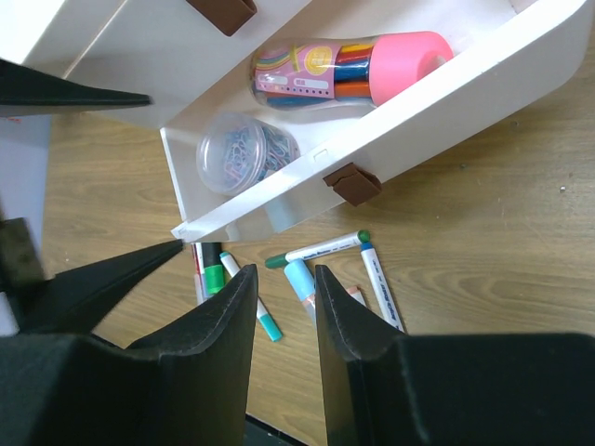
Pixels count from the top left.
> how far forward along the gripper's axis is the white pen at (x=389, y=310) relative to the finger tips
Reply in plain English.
Approx. 6.5 cm.
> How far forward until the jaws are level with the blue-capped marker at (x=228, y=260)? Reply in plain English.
About 16.6 cm.
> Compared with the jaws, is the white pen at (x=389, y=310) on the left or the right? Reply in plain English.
Right, I think.
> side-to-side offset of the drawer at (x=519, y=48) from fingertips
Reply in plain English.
It's 9.5 cm to the right.
